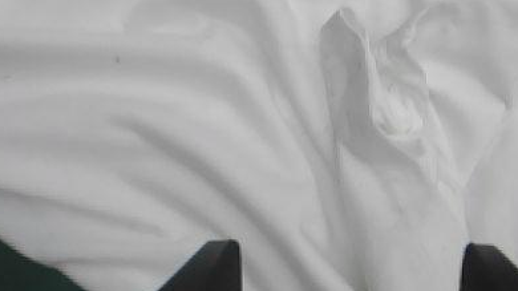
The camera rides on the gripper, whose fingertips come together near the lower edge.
Q1. How far ahead of the fingertips is the fabric at (353, 64), measured along the gripper's pointing direction?
A1. 224 mm

Q2. To get my fingers lined up with the fabric at (353, 64), which way and how far do I move sideways?
A2. 4 mm to the right

